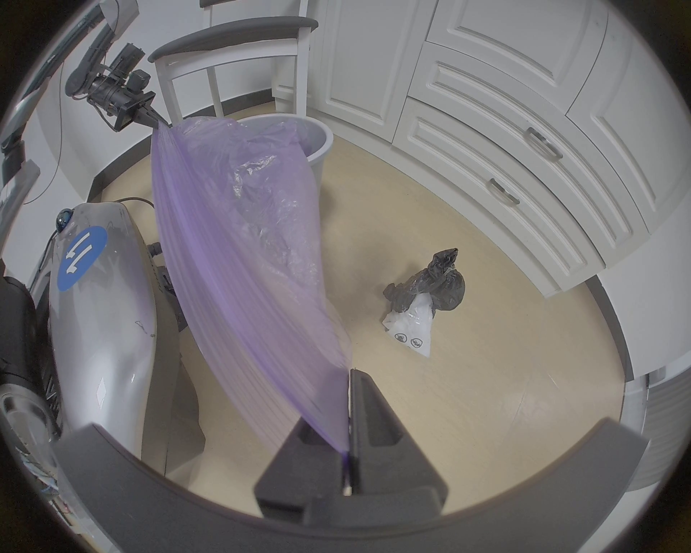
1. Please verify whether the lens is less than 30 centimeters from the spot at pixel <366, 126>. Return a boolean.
false
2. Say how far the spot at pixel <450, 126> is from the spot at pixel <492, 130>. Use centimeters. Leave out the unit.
12.2
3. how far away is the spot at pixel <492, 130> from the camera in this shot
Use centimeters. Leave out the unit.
32.4
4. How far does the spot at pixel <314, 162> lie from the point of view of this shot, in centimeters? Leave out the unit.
21.7
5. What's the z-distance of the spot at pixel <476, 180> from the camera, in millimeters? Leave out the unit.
453
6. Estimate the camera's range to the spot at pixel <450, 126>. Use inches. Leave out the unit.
15.7
